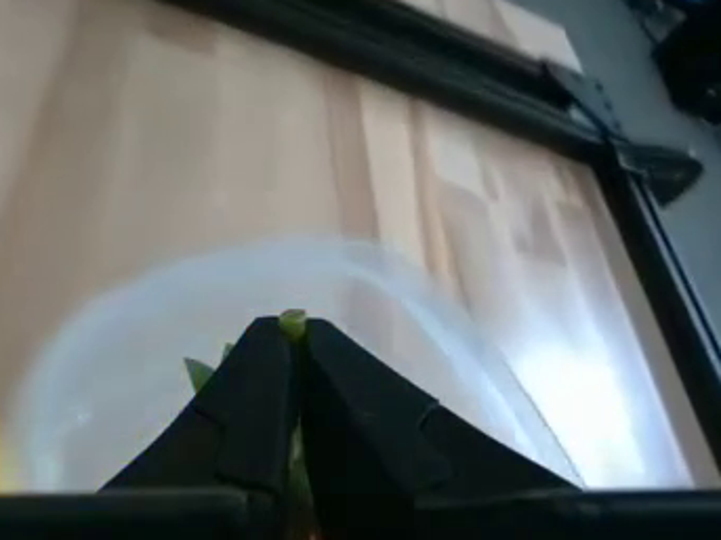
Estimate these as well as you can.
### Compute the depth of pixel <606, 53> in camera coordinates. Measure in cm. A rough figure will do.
317 cm.

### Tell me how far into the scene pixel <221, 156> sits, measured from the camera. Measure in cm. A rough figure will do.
31 cm.

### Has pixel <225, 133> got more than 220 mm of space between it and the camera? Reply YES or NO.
YES.

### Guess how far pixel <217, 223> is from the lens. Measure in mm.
286 mm.

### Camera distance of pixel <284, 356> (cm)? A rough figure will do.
9 cm.

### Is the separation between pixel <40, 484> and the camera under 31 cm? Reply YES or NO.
YES.

